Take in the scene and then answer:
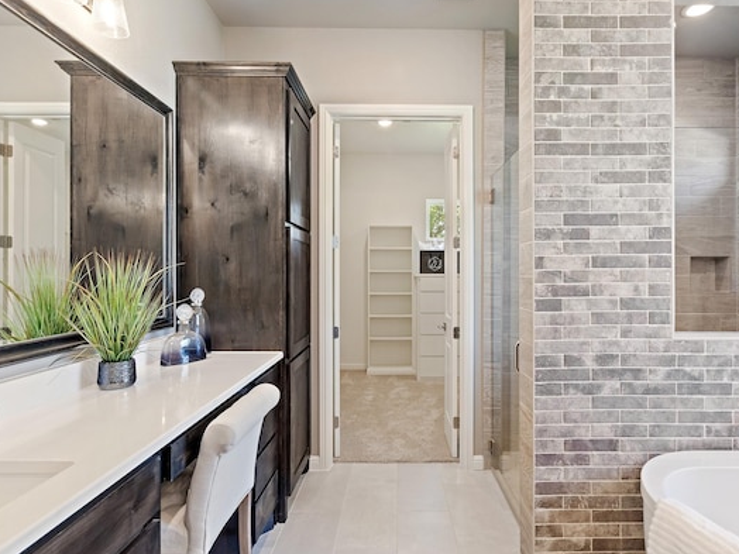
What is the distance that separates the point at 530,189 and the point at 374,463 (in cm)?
213

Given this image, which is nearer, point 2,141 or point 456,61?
point 2,141

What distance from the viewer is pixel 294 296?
2510mm

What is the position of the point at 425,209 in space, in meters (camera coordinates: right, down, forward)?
(0.71, -0.85, 5.70)

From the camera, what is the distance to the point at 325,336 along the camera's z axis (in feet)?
9.77

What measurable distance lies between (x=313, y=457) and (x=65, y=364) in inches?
69.1

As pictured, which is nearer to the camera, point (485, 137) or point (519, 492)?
point (519, 492)

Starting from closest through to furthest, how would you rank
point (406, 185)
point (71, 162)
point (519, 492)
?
1. point (71, 162)
2. point (519, 492)
3. point (406, 185)

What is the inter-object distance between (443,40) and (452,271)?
1.52 metres

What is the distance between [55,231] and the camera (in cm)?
162

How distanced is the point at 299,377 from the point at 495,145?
1900 millimetres

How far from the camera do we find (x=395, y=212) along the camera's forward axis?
5.73 m

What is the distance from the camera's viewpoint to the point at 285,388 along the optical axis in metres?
2.39

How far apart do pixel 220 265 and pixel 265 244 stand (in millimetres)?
251

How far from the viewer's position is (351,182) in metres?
5.73

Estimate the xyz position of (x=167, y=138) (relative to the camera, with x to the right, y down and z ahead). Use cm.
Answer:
(-97, -67, 227)

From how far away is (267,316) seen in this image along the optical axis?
234 centimetres

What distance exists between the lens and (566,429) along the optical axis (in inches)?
71.2

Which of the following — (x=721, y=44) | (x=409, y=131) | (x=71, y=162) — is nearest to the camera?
(x=71, y=162)

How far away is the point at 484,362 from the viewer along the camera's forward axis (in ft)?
9.69

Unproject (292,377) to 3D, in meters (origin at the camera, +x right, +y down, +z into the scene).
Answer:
(-0.40, 0.53, 2.49)

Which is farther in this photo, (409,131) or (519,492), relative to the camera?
(409,131)

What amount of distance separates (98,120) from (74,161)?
0.73 ft
